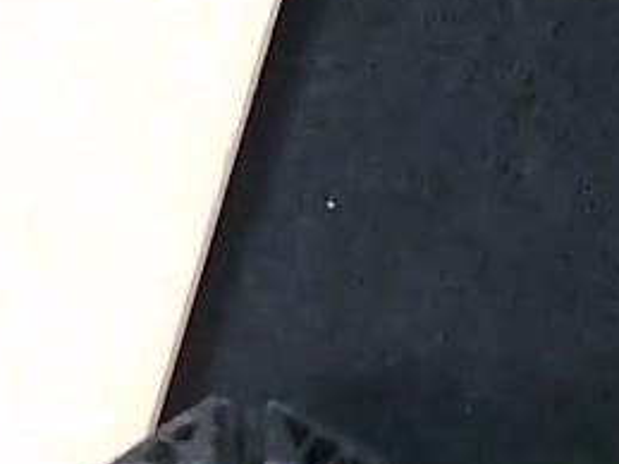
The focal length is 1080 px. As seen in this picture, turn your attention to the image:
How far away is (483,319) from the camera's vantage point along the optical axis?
14.2cm

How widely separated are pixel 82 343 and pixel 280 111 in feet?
0.129

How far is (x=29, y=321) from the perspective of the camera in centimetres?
13.6

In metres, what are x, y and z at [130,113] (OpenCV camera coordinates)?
(-0.023, -0.015, 0.139)

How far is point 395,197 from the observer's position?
14.3 cm

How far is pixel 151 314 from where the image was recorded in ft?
0.444

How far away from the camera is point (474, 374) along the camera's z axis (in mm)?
142

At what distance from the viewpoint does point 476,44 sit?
0.145m

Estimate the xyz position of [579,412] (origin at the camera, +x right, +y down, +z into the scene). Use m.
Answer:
(0.036, 0.024, 0.142)

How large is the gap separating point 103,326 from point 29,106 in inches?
1.15

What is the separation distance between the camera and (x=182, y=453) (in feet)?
0.388

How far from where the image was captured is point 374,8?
145 millimetres

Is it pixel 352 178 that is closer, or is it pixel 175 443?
pixel 175 443

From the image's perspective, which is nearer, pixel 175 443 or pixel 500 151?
pixel 175 443

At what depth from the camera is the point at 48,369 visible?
0.136m

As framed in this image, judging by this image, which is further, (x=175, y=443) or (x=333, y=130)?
(x=333, y=130)

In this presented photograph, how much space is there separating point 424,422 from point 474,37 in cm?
5.1

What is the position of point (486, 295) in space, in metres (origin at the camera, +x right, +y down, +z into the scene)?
(0.023, 0.008, 0.143)

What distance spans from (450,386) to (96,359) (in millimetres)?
46

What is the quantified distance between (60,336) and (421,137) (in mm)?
53
